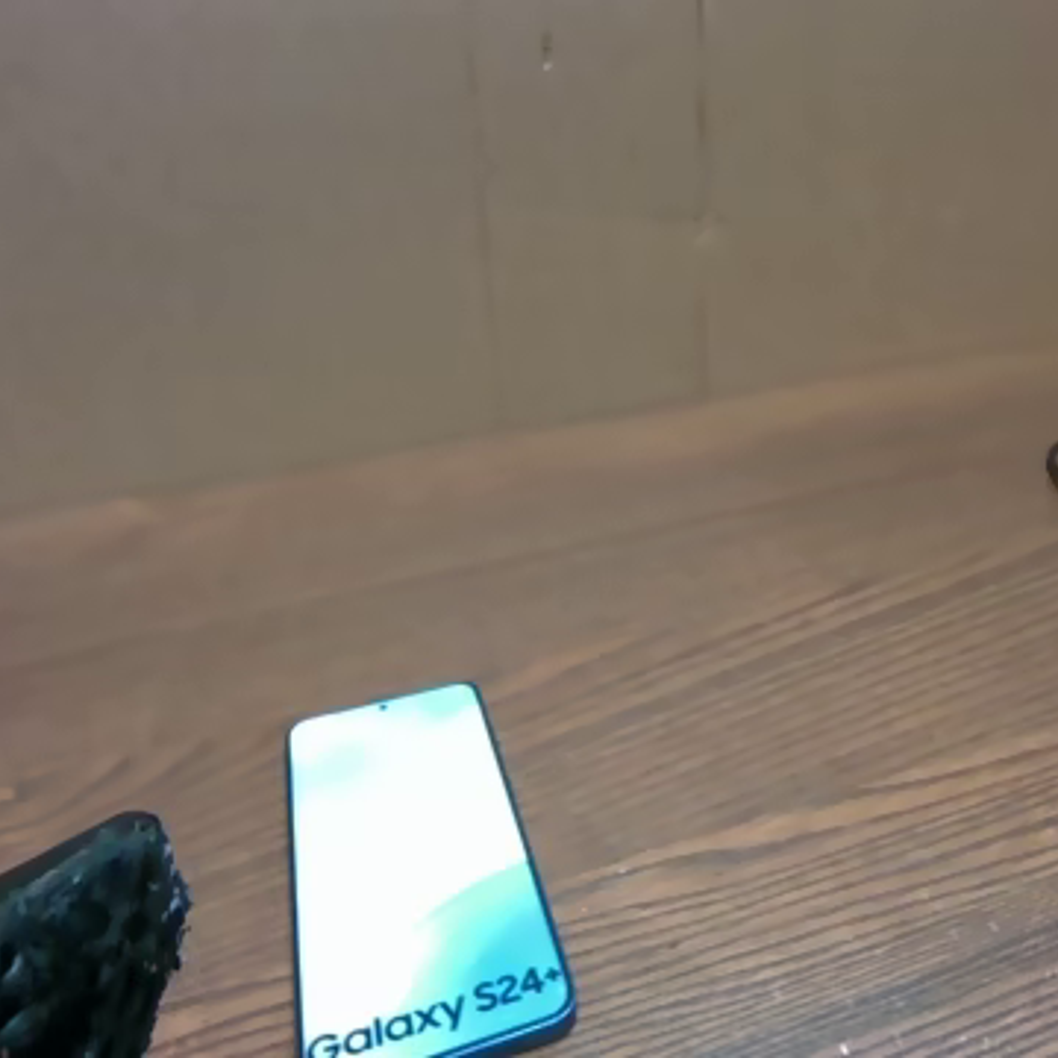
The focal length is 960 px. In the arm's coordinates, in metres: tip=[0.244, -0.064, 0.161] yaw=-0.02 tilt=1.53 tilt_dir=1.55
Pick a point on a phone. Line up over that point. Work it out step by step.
Phone: at (427, 944)
Going straight down, the gripper lands: below the image
Gap right in the image ≈ -0.066 m
Gap up in the image ≈ 0.119 m
Image right, in the arm's axes = (cos(yaw), sin(yaw)) = (cos(-0.02), sin(-0.02)) = (1.000, -0.020)
Image up, in the arm's axes = (-sin(yaw), cos(yaw)) = (0.020, 1.000)
Move = gap right × image right + gap up × image up = -0.066 × (1.000, -0.020) + 0.119 × (0.020, 1.000) = (-0.064, 0.120) m
Goal = tip + move = (0.244, -0.064) + (-0.064, 0.120) = (0.180, 0.056) m
Length of the move = √((-0.064)² + 0.120²) = 0.136 m
Lined up before the move (within 0.02 m)? 0.136 ≥ 0.02, so no
